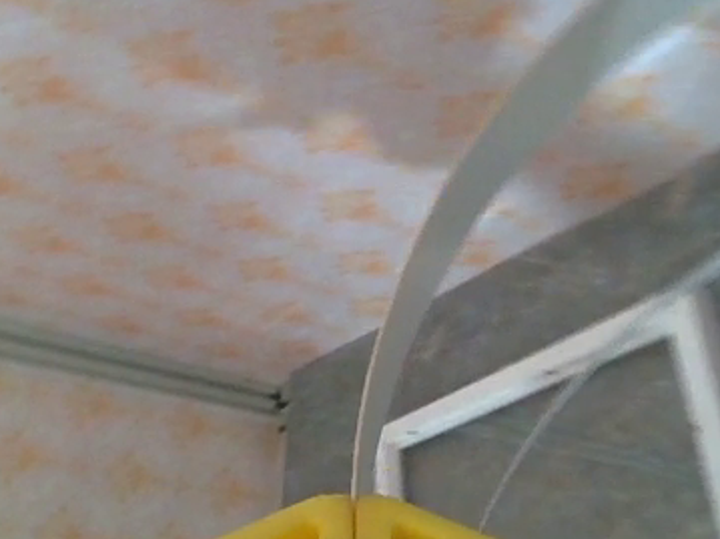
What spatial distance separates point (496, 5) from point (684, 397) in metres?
0.28

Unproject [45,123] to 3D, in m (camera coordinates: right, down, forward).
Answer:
(-0.218, -0.102, 0.537)

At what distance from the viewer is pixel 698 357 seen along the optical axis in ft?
1.59

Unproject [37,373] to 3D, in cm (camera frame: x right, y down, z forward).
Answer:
(-36.0, 11.6, 87.6)

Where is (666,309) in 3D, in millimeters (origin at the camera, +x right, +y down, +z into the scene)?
(201, 26, 515)

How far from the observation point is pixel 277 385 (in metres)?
1.00

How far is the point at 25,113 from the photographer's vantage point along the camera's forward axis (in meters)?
0.53

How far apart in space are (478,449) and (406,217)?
0.20m

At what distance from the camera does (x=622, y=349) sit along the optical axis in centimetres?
54.7

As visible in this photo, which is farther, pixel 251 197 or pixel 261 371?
pixel 261 371

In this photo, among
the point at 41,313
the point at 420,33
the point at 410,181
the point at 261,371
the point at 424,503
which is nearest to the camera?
the point at 420,33

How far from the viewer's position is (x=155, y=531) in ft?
2.92

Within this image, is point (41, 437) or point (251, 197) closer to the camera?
point (251, 197)

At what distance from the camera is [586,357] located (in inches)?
22.12

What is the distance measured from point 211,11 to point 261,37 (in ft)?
0.11

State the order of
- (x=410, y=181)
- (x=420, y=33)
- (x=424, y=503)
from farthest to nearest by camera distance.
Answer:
(x=424, y=503)
(x=410, y=181)
(x=420, y=33)

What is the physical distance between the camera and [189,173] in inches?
23.11

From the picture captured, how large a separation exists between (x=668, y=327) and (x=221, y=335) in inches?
19.80

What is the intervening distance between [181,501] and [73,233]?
1.277ft

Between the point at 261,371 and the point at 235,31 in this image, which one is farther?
the point at 261,371

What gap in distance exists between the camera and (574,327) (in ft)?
1.98

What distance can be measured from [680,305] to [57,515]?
2.196 feet

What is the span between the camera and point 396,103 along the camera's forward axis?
19.93 inches
